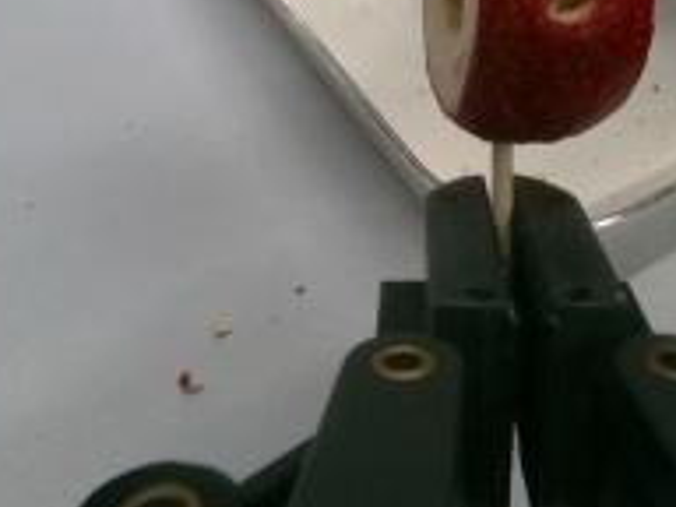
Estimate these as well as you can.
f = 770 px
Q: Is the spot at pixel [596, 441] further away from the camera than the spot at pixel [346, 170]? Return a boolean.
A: false
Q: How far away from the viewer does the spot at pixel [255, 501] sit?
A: 6.4 cm
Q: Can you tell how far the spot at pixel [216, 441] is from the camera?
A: 12.8 cm
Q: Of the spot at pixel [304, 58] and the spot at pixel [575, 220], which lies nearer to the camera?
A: the spot at pixel [575, 220]
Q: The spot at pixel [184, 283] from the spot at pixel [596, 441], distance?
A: 9.1 cm
